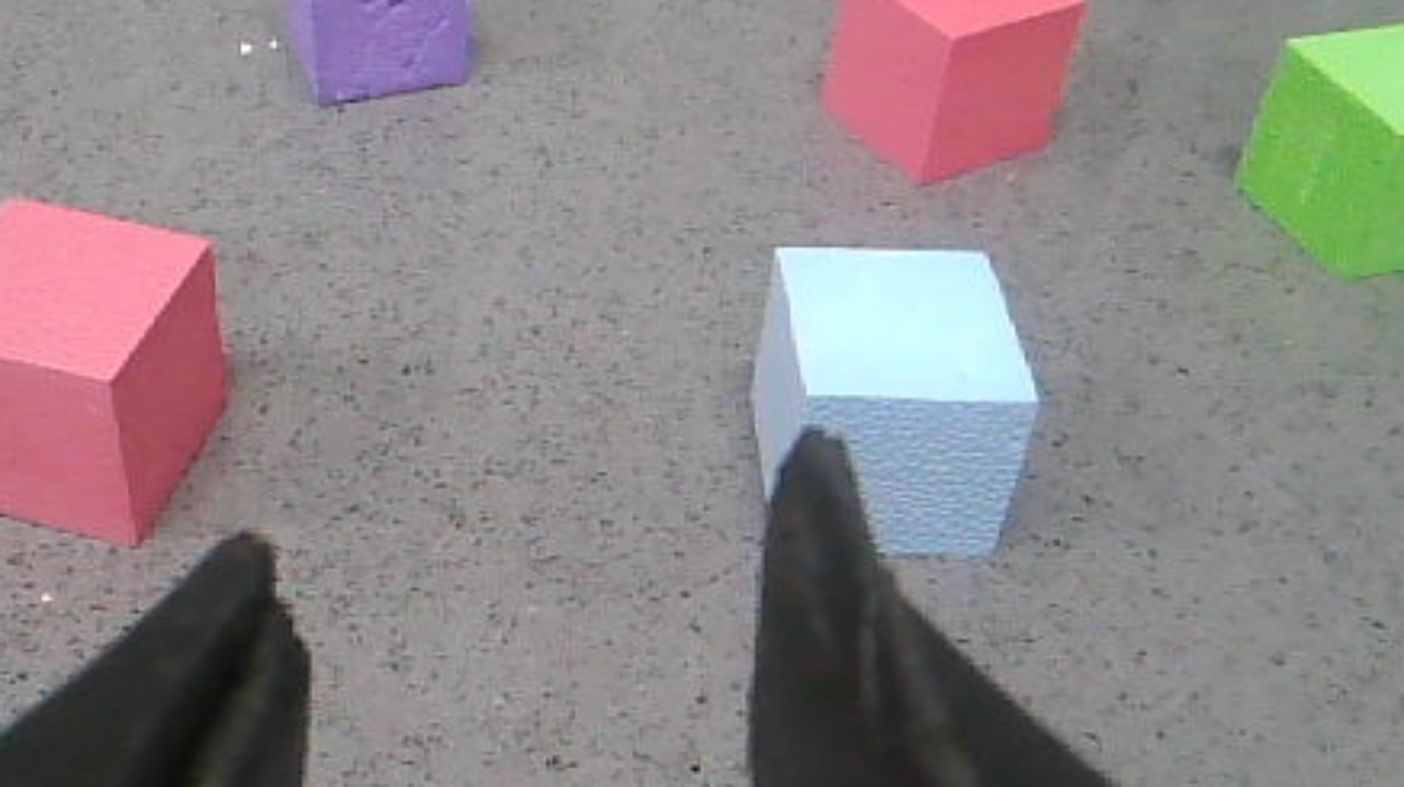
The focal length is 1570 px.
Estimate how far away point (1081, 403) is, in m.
0.48
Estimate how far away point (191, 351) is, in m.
0.43
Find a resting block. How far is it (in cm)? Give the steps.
Location: (59, 351)
Endpoints: (22, 515), (96, 212)
Span in the image = √((96 - 22)² + (515 - 212)²) = 312 px
Actual span ≈ 8.4 cm
Depth = focal length · actual span / span in the image = 1570 · 8.4 / 312 = 42.3 cm
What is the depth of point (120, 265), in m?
0.42
